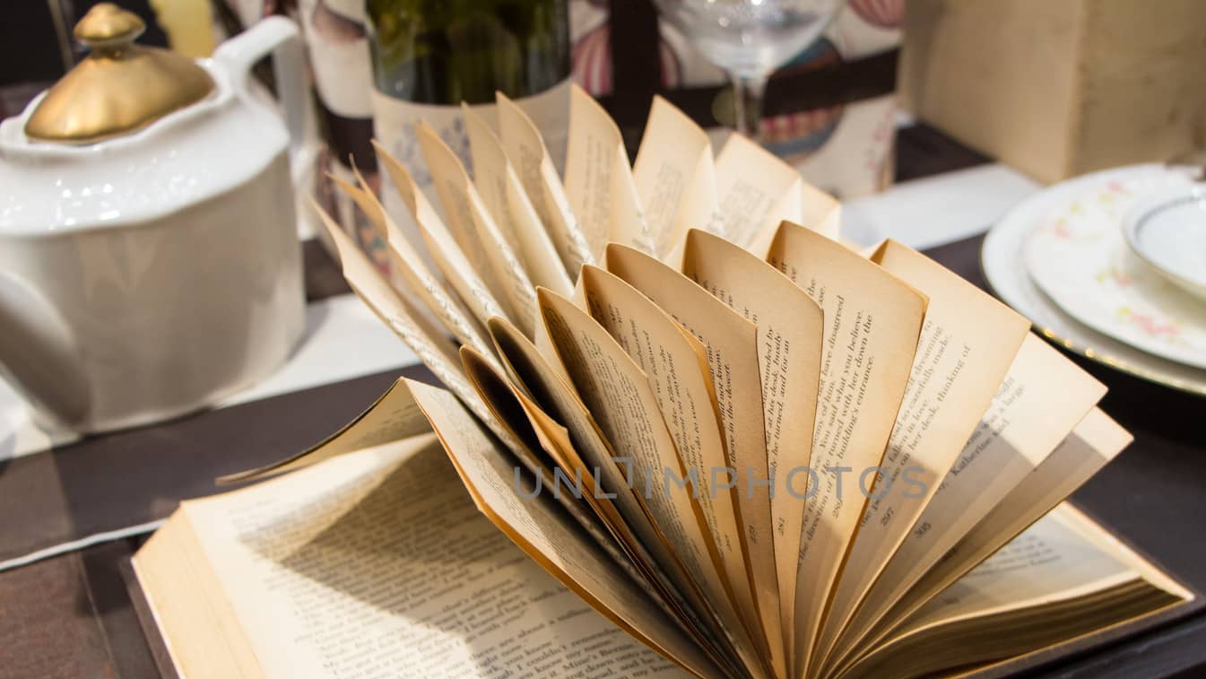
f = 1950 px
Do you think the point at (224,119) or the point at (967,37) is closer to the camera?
the point at (224,119)
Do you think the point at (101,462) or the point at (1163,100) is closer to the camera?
the point at (101,462)
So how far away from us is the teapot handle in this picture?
0.763 m
